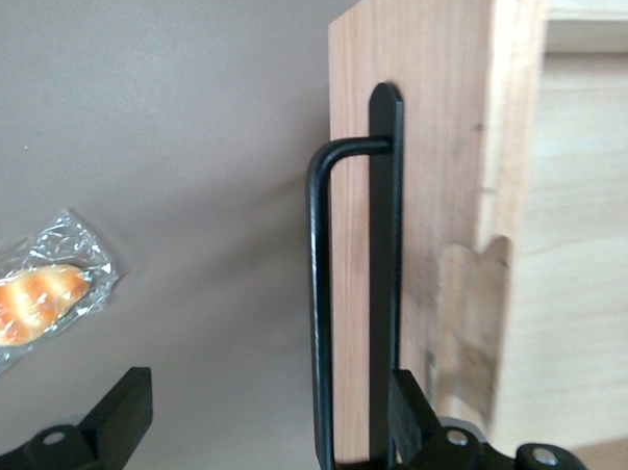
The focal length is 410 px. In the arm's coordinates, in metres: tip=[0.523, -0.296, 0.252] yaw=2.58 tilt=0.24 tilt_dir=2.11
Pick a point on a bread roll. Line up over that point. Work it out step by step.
Bread roll: at (8, 311)
Where the gripper would land: (228, 213)
Gap right in the image ≈ -0.188 m
Gap up in the image ≈ -0.064 m
Image right, in the arm's axes = (cos(yaw), sin(yaw)) = (cos(2.58), sin(2.58)) = (-0.846, 0.533)
Image up, in the arm's axes = (-sin(yaw), cos(yaw)) = (-0.533, -0.846)
Move = gap right × image right + gap up × image up = -0.188 × (-0.846, 0.533) + (-0.064) × (-0.533, -0.846) = (0.193, -0.046) m
New position = tip + move = (0.523, -0.296) + (0.193, -0.046) = (0.716, -0.342) m
Distance to move = √(0.193² + (-0.046)²) = 0.198 m
Lined up before the move (within 0.02 m)? 0.198 ≥ 0.02, so no
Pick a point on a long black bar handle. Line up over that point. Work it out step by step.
Long black bar handle: at (383, 147)
Where the gripper would land: (228, 213)
Gap right in the image ≈ 0.050 m
Gap up in the image ≈ 0.081 m
Image right, in the arm's axes = (cos(yaw), sin(yaw)) = (cos(2.58), sin(2.58)) = (-0.846, 0.533)
Image up, in the arm's axes = (-sin(yaw), cos(yaw)) = (-0.533, -0.846)
Move = gap right × image right + gap up × image up = 0.050 × (-0.846, 0.533) + 0.081 × (-0.533, -0.846) = (-0.085, -0.042) m
New position = tip + move = (0.523, -0.296) + (-0.085, -0.042) = (0.438, -0.338) m
Distance to move = √((-0.085)² + (-0.042)²) = 0.095 m
Lined up before the move (within 0.02 m)? 0.095 ≥ 0.02, so no
